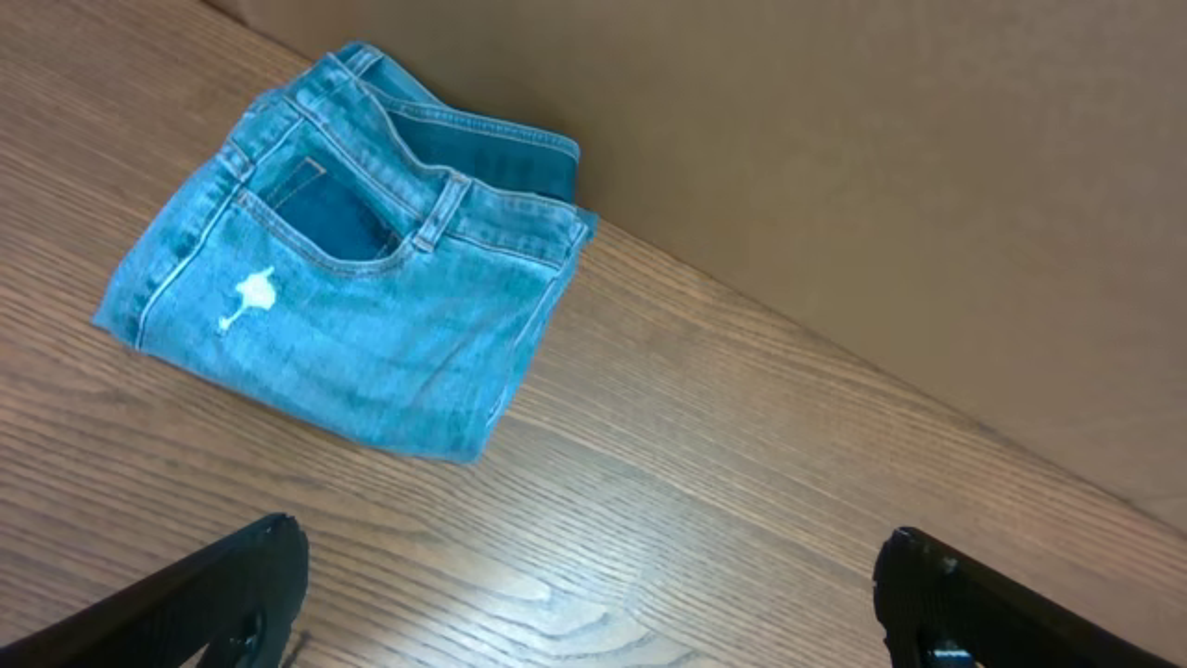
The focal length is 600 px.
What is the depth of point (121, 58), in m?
0.39
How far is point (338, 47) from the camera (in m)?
0.40
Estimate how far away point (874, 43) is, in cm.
26.1
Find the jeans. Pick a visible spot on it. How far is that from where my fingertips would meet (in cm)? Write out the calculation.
Where the fingertips would meet: pixel (588, 548), depth ≈ 9.5 cm
Jeans: pixel (344, 275), depth ≈ 34.1 cm
Forward = object depth - fingertip depth = 34.1 - 9.5 = 24.6 cm
Right of the fingertips ≈ -14.2 cm
Down from the fingertips ≈ -6.8 cm
Straight-line distance = √(forward² + right² + down²) = √(24.6² + (-14.2)² + (-6.8)²) = 29.2 cm
